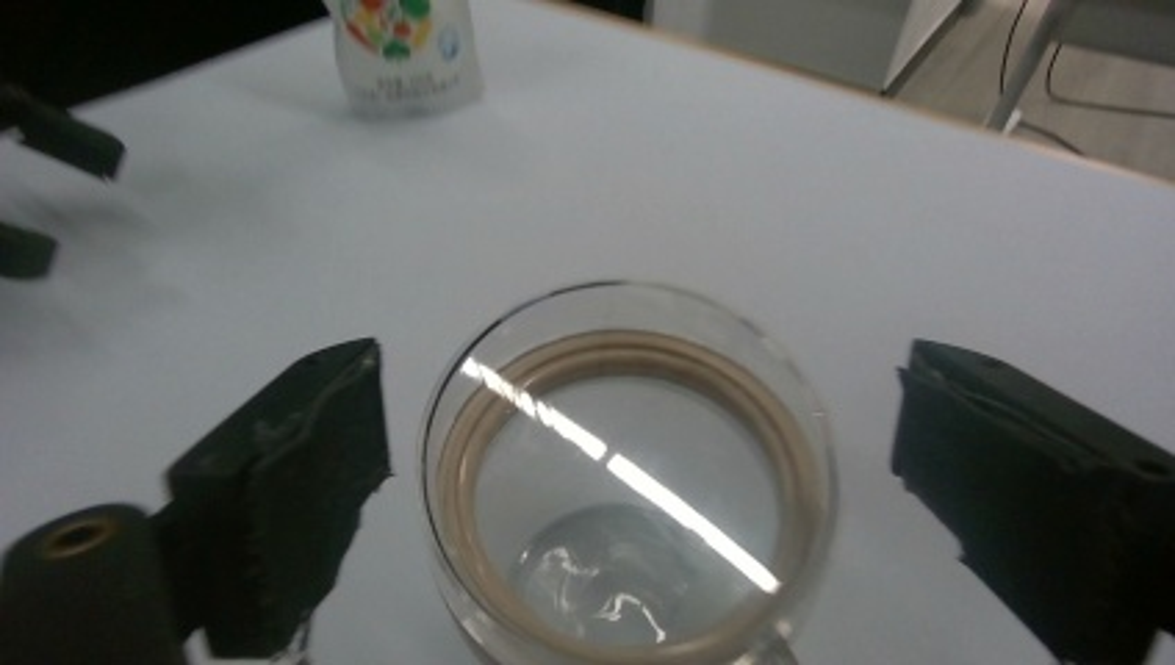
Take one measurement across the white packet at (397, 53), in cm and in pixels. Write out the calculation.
True size ≈ 8.4 cm
Edge pixels: (337, 60), (472, 46)
Apparent size = √((472 − 337)² + (60 − 46)²) = 136 px
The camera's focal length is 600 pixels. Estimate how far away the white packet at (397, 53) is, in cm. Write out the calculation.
Distance = focal length × true size / apparent size = 600 × 8.4 / 136 = 37.1 cm
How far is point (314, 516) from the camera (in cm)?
7.1
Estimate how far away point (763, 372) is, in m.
0.251
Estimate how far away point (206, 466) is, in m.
0.060
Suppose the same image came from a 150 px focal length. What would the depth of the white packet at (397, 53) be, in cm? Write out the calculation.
Distance = focal length × true size / apparent size = 150 × 8.4 / 136 = 9.3 cm
